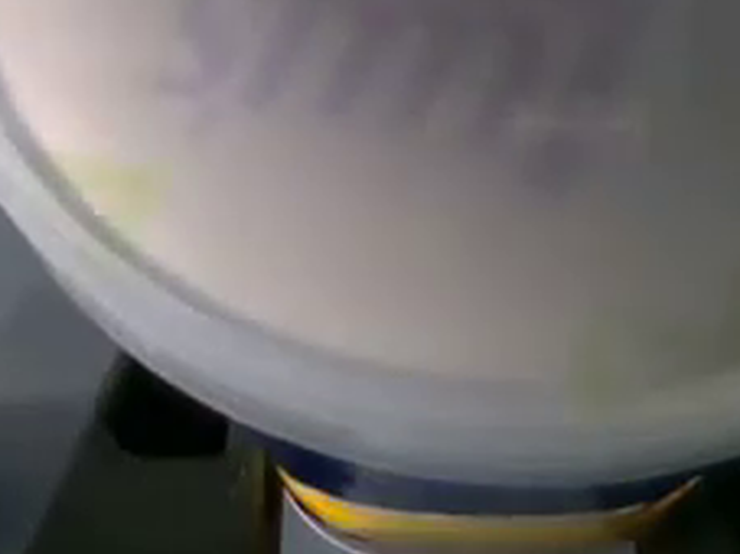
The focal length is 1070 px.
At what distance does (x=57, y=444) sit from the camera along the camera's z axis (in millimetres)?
286

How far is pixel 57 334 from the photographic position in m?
0.297

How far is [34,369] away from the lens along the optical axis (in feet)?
0.963

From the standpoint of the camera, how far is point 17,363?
294mm

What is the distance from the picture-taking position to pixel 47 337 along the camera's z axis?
297mm
